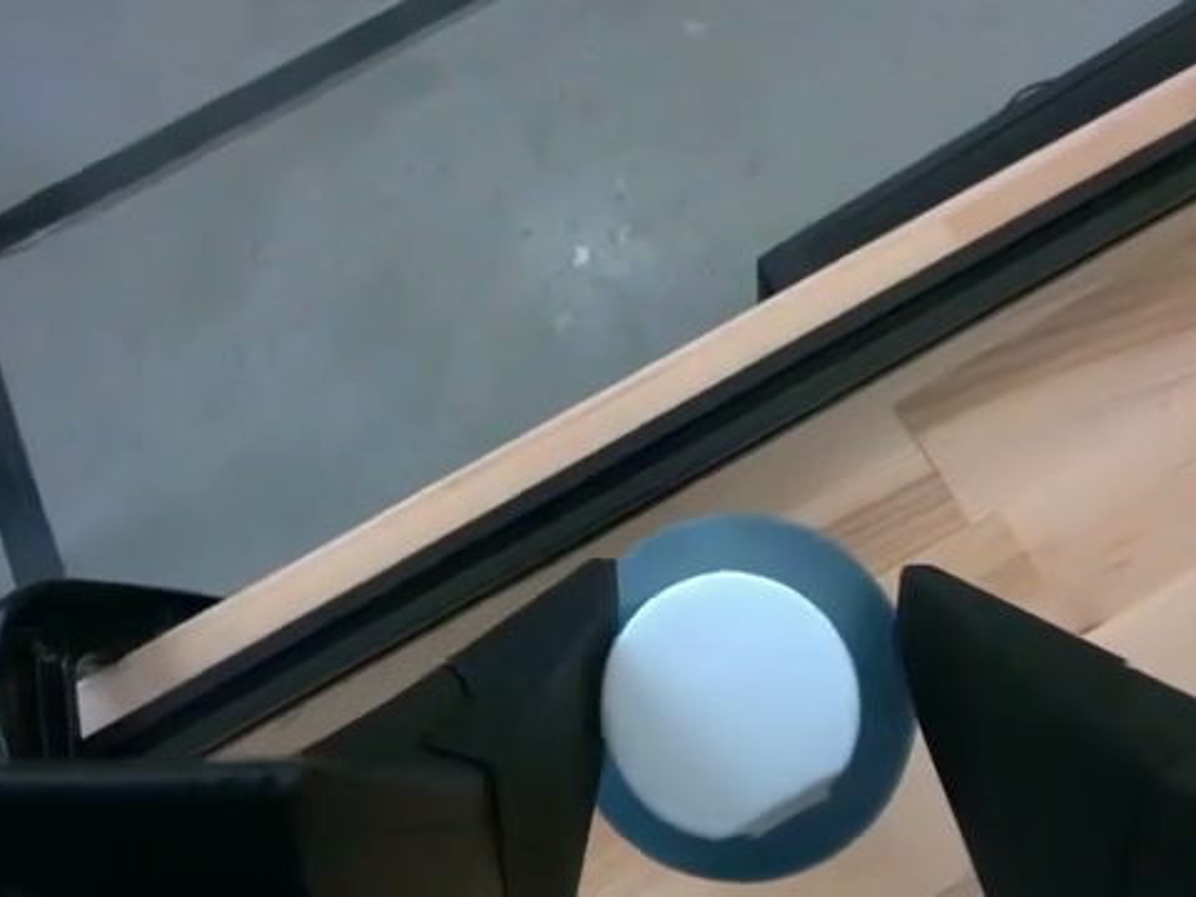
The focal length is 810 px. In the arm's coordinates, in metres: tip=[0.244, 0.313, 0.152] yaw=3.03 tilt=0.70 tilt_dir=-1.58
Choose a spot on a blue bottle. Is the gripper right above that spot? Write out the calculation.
Blue bottle: at (736, 703)
Spot straight below the gripper: (761, 596)
Error right in the picture ≈ -0.003 m
Error up in the picture ≈ -0.015 m
Picture right, in the arm's axes = (cos(yaw), sin(yaw)) = (cos(3.03), sin(3.03)) = (-0.994, 0.111)
Picture up, in the arm's axes = (-sin(yaw), cos(yaw)) = (-0.111, -0.994)
Move = error right × picture right + error up × picture up = -0.003 × (-0.994, 0.111) + (-0.015) × (-0.111, -0.994) = (0.005, 0.015) m
New position = tip + move = (0.244, 0.313) + (0.005, 0.015) = (0.249, 0.328) m
Distance to move = √(0.005² + 0.015²) = 0.016 m
Lined up (within 0.02 m)? 0.016 < 0.02, so yes
